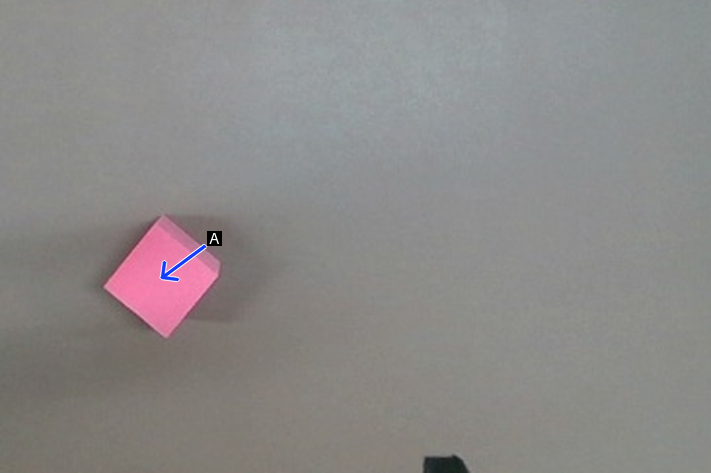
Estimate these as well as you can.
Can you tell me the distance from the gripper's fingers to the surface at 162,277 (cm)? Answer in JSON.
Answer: {"result_cm": 38.0}
